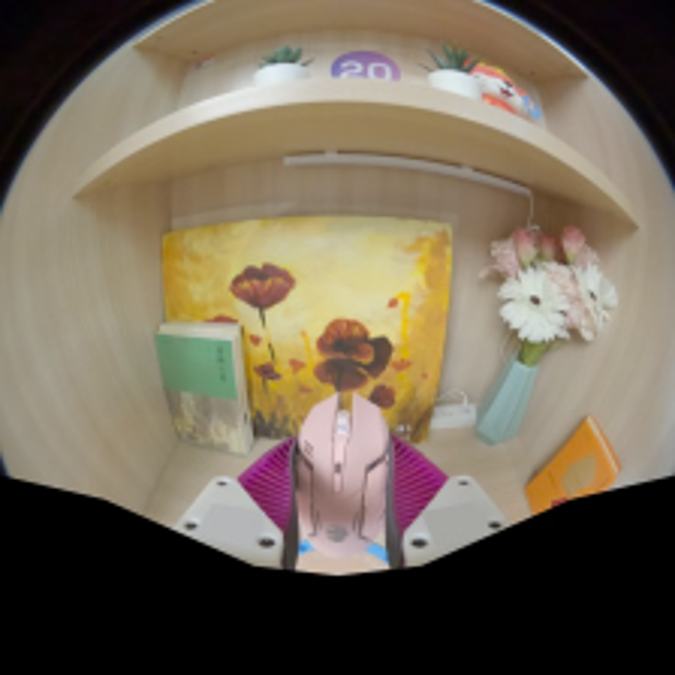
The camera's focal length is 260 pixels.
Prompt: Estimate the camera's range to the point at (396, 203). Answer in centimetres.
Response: 37.5

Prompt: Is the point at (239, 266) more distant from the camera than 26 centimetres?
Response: Yes

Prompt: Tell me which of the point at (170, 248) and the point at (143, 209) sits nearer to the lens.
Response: point at (143, 209)

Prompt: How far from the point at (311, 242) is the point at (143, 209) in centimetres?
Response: 30.0

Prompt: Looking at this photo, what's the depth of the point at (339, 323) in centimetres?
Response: 40.2

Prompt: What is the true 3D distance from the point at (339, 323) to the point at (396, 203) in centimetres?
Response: 21.4

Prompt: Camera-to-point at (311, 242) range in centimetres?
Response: 36.8

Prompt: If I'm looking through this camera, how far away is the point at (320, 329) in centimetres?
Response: 40.7

